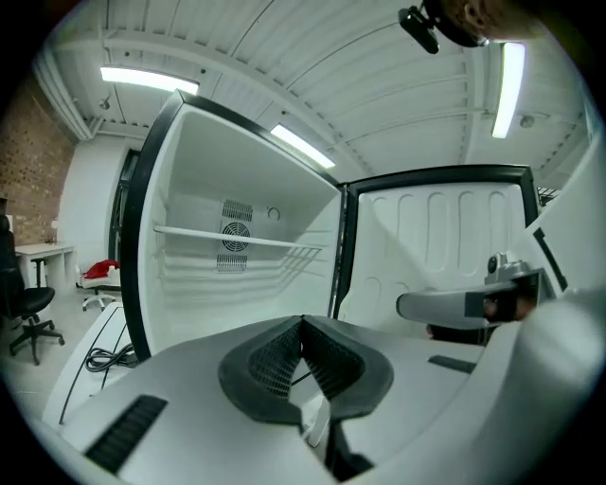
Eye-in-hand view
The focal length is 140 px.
How far is the surface at (298, 132) from me, looking through this camera?
Answer:
1948 millimetres
Compute the norm of the vector from the surface at (353, 253) to the surface at (432, 225).
Answer:
174 millimetres
how far is it the surface at (281, 267) to the surface at (298, 132)
Answer:
2353 millimetres
